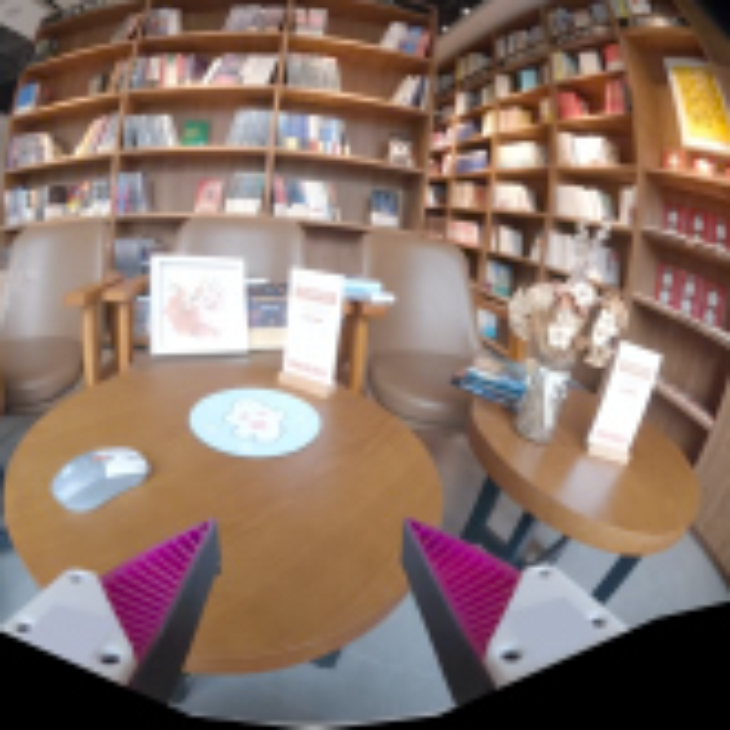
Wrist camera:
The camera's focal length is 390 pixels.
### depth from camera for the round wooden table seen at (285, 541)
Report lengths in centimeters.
~35.3 centimeters.

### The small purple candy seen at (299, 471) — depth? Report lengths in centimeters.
I can't spot any small purple candy.

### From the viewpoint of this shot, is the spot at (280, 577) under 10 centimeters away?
Nope.

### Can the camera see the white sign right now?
Yep.

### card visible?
Yep.

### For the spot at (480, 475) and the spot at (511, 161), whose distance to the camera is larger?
The spot at (511, 161).

